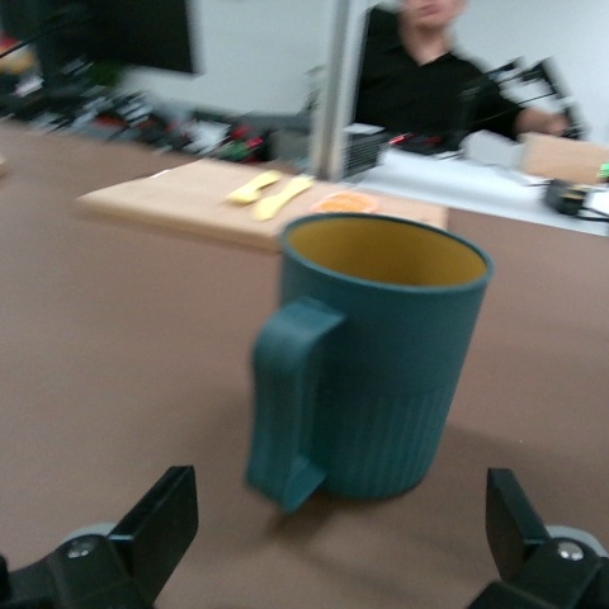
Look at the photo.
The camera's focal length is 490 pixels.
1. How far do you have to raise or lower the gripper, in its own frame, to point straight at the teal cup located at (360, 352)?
1.9 inches up.
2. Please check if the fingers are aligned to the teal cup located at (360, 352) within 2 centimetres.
Nope.
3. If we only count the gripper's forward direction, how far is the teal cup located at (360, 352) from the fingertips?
~0.3 inches.
